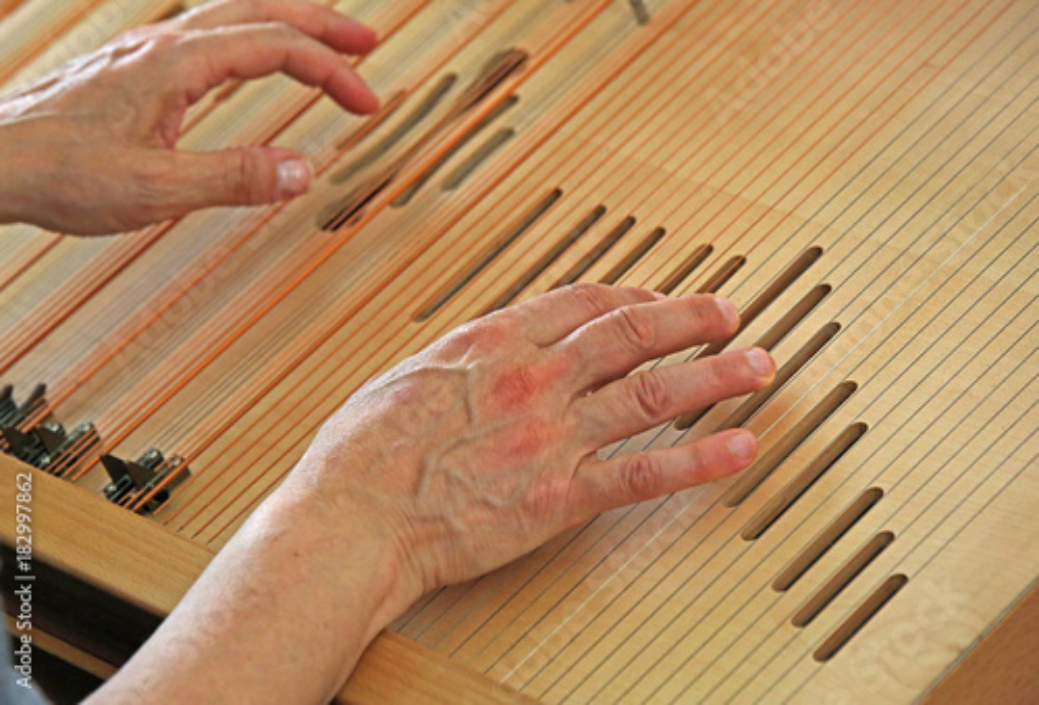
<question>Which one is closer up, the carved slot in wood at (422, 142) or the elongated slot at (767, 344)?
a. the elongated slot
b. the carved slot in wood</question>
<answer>a</answer>
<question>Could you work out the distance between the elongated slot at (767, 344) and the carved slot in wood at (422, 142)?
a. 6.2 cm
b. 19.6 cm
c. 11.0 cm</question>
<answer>b</answer>
